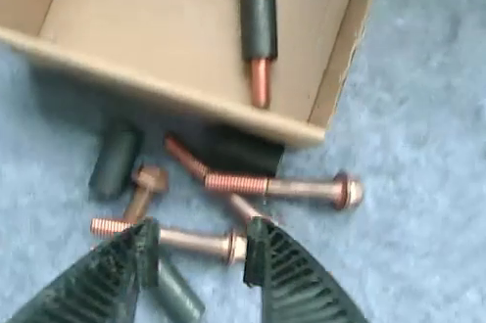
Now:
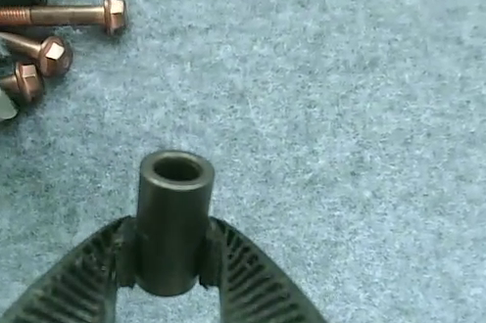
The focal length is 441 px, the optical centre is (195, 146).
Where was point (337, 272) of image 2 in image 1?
out of view
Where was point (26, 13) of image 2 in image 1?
[264, 181]
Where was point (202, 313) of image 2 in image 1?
out of view
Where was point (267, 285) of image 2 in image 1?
on the gripper
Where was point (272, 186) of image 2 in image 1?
out of view
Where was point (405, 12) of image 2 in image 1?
out of view
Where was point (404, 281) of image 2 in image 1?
out of view
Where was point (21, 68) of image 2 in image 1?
[239, 233]
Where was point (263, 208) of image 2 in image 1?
out of view
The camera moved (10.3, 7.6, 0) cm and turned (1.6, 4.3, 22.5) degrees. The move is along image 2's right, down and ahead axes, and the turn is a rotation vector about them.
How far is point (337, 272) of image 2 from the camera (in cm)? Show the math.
In image 1: out of view, so can't triangulate
Depth: about 21.3 cm
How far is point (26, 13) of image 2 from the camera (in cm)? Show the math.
In image 1: (264, 181)
Lens distortion: small
Corrected for the turn = (264, 181) rotated by (-1.6, -4.3, -22.5) degrees = (242, 170)
Parallax in x = 242 - 26 = 216 px
Pixels from centre = 242 - 195 = 47 px
Depth = (focal length * move right - pixels from centre * move ahead) / parallax = (441 * 10.3 - 47 * 0) / 216 = (4542.3 - 0) / 216 = 4542.3 / 216 = 21.0 cm
